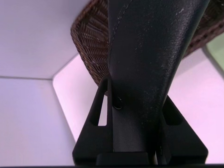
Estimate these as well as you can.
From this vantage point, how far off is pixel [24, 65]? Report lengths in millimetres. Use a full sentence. Seen from the camera, pixel [24, 65] lies at a depth of 406 mm.
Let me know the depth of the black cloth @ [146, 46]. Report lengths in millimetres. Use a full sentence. The distance from the camera to the black cloth @ [146, 46] is 68 mm.
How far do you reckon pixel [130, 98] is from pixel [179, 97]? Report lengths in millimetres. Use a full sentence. The actual distance between pixel [130, 98] and pixel [179, 97] is close to 274 mm.
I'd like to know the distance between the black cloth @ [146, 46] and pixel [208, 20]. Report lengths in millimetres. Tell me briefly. Straight-line distance, the black cloth @ [146, 46] to pixel [208, 20]: 301 mm.
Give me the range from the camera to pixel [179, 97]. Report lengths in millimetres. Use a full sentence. Relative to the camera, pixel [179, 97] sits at a depth of 321 mm.
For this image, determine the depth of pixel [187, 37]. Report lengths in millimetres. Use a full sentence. The distance from the camera to pixel [187, 37] is 59 mm.
